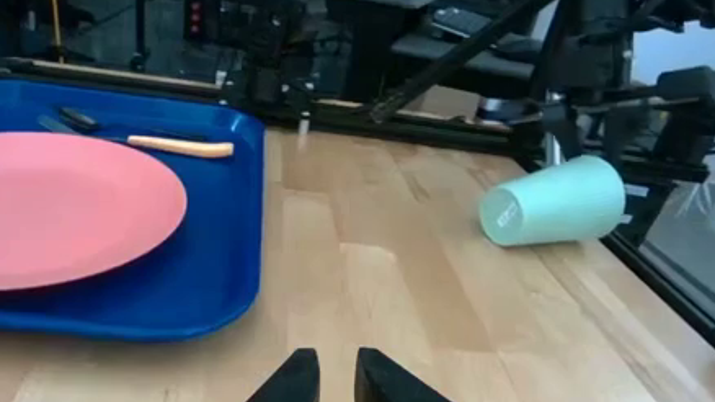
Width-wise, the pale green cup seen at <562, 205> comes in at 6.9 cm.
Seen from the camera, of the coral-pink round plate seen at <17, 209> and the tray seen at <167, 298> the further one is the coral-pink round plate.
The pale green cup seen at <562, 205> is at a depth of 47.8 cm.
